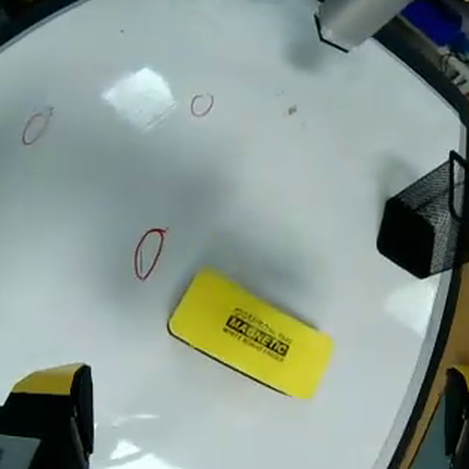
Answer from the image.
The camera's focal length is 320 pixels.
(1) How much is the width of the eraser, in cm? Answer in JSON.
Solution: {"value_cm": 5.0}
(2) From where this photo was taken, how far away is the eraser, in cm? Answer in JSON.
Solution: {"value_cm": 19.6}
